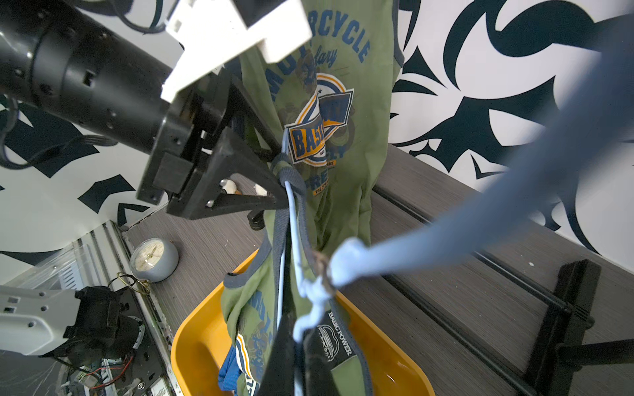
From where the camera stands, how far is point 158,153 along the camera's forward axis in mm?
127

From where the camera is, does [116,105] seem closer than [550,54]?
Yes

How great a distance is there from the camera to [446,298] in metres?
0.422

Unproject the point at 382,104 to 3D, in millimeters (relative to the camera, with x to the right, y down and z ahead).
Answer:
(140, -163, 405)

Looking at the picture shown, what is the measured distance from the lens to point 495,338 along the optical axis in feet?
1.245

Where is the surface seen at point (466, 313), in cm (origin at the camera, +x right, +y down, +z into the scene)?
(29.6, 19.4, 40.5)

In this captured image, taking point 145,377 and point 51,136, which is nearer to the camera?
point 145,377

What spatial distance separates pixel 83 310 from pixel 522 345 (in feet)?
2.252

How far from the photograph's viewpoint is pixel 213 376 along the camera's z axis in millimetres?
368

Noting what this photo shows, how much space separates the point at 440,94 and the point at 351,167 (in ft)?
0.917

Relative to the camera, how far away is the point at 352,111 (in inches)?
16.01

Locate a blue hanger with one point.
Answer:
(342, 264)

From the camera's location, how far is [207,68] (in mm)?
123

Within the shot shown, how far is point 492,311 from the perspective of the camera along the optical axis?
0.403 meters

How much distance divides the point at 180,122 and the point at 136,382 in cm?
46.0

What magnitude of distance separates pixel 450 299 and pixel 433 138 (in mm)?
375

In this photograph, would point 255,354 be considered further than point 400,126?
No

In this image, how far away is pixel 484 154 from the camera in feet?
1.708
